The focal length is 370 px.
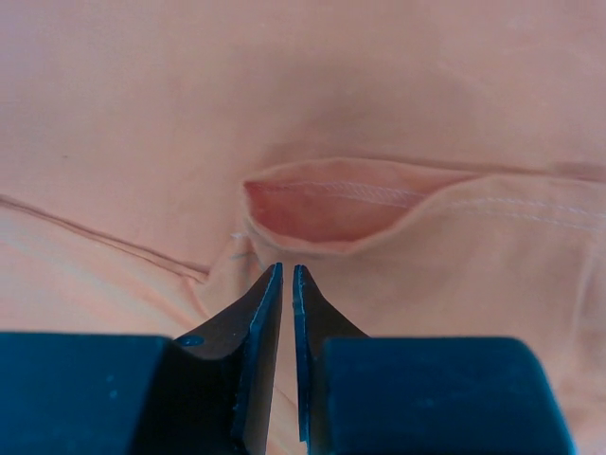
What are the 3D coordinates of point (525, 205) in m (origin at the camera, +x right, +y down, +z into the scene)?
(0.092, -0.012, 0.152)

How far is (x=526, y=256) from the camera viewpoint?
158 mm

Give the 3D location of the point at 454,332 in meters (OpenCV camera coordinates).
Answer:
(0.072, 0.047, 0.177)

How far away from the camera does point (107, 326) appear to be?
0.729 ft

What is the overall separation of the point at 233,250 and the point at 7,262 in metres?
0.150

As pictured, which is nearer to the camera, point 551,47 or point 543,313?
point 551,47

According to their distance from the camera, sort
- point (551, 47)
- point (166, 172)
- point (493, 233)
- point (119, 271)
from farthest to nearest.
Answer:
point (119, 271)
point (166, 172)
point (493, 233)
point (551, 47)

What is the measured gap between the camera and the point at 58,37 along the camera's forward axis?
173 millimetres

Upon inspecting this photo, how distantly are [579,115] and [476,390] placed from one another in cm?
15.3

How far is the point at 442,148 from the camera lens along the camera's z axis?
6.02 inches

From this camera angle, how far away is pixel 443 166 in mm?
155

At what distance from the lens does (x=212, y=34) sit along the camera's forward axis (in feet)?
0.520

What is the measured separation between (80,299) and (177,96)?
137 mm

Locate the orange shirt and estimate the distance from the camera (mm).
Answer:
(142, 114), 176 mm

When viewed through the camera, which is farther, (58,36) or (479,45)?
(58,36)

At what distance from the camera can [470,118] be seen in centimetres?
14.7

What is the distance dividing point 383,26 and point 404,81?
0.075 feet

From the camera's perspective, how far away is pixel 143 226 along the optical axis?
195 millimetres
